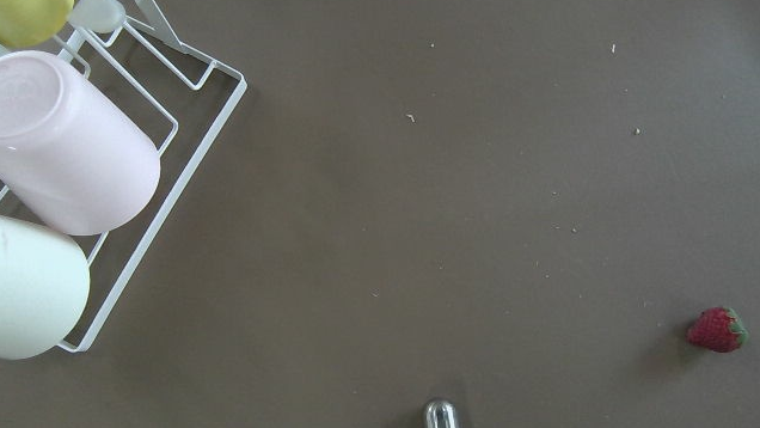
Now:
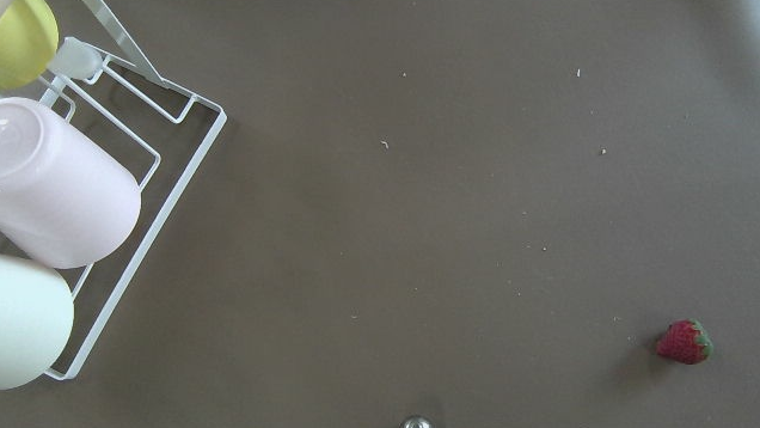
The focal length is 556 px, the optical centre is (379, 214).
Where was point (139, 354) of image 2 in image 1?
[153, 327]
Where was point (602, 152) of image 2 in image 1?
[636, 132]
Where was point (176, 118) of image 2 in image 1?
[195, 85]
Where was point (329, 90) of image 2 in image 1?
[353, 59]
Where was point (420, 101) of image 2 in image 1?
[448, 73]
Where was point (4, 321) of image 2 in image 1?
[18, 287]
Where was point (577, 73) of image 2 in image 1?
[612, 49]
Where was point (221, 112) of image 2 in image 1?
[241, 80]
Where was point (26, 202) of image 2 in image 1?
[43, 163]
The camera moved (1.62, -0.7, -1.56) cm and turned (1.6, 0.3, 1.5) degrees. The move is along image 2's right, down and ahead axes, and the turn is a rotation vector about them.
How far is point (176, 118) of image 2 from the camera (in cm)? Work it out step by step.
Match in image 1: (195, 85)
Lens distortion: small
Corrected for the turn = (195, 85) rotated by (-1.6, -0.3, -1.5) degrees = (190, 106)
Disparity in x = 190 − 176 = 14 px
Pixels from centre = 190 − 379 = -189 px
Depth = (focal length × move right − pixels from centre × move ahead) / disparity = (556 × 1.62 − (-189) × (-1.56)) / 14 = (900.72 − 294.84) / 14 = 605.88 / 14 = 43.3 cm
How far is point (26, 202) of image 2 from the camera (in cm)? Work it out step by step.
Match in image 1: (43, 163)
Lens distortion: small
Corrected for the turn = (43, 163) rotated by (-1.6, -0.3, -1.5) degrees = (39, 187)
Disparity in y = 187 − 202 = -15 px
Pixels from centre = 187 − 214 = -27 px
Depth = (focal length × move down − pixels from centre × move ahead) / disparity = (556 × (-0.7) − (-27) × (-1.56)) / (-15) = (-389.2 − 42.12) / (-15) = -431.32 / (-15) = 28.8 cm
